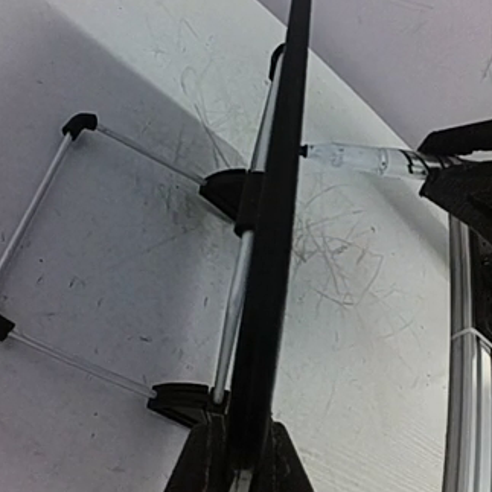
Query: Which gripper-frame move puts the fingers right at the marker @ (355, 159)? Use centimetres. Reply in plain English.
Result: To get to the marker @ (355, 159): 3.8cm to the right, 1.7cm up and 9.9cm forward.
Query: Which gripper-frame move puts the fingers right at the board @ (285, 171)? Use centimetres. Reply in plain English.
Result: To get to the board @ (285, 171): 0.7cm to the right, 4.9cm up and 1.9cm forward.
